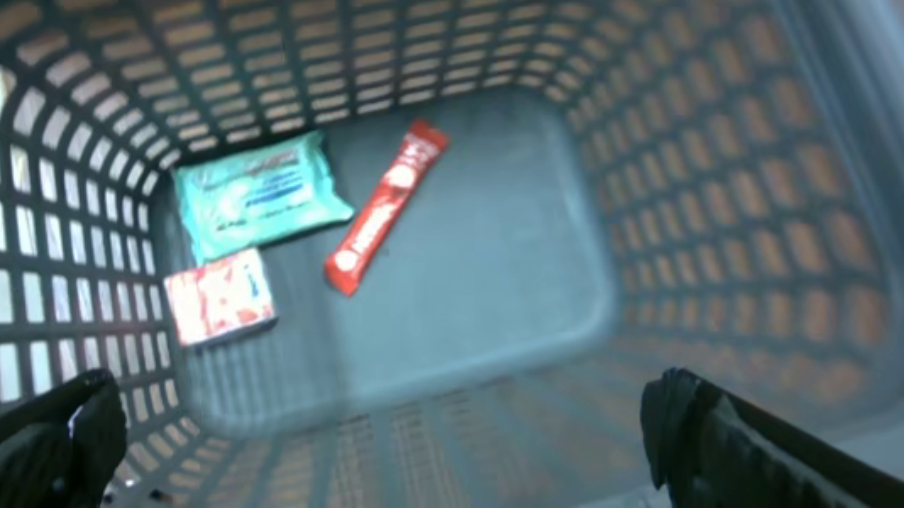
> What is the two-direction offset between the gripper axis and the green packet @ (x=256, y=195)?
10.6 centimeters to the left / 11.3 centimeters down
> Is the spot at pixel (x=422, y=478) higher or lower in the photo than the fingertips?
Lower
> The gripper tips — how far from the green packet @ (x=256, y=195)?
Approximately 35.8 centimeters
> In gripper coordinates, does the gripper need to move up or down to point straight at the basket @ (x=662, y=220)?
Down
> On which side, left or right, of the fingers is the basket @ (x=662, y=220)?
Right
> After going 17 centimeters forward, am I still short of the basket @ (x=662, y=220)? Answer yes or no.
Yes
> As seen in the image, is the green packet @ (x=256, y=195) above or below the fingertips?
Above
